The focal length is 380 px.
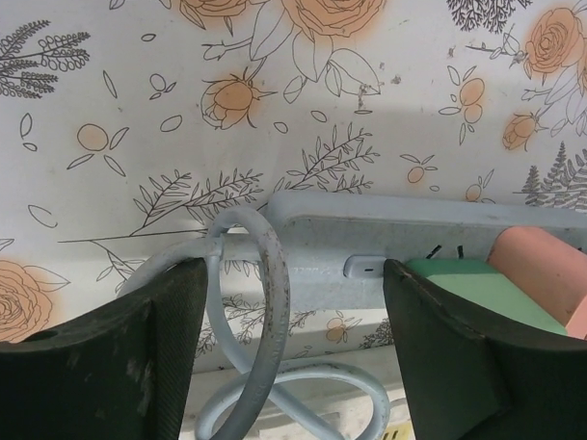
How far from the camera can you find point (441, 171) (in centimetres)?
17.8

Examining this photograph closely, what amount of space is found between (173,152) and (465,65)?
12.3 centimetres

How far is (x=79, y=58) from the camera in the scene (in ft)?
0.371

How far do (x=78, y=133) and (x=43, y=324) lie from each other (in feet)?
0.265

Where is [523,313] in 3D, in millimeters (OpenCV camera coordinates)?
(84, 34, 138)

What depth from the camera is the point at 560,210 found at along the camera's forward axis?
0.196 metres

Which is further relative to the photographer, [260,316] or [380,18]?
[260,316]

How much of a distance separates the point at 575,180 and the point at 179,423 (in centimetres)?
23.3

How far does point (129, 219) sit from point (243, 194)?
0.044 metres

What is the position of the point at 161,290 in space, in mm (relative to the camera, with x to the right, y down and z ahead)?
(-37, 20, 105)

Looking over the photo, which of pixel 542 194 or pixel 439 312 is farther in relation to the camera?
pixel 542 194

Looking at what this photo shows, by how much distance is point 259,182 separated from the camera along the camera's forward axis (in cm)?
15.1

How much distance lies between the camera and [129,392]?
0.082 metres

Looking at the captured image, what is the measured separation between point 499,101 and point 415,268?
0.289 ft

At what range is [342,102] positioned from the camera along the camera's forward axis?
14.7 centimetres

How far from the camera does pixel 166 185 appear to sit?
0.139 m

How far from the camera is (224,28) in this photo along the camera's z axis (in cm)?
12.2

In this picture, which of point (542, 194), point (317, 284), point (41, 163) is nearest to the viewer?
point (41, 163)

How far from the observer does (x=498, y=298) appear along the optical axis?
14.3cm

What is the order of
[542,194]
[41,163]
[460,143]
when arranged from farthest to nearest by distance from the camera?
[542,194]
[460,143]
[41,163]

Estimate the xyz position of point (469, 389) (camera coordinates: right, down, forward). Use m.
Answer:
(0.035, 0.033, 0.074)

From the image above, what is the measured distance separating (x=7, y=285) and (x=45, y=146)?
0.186 ft
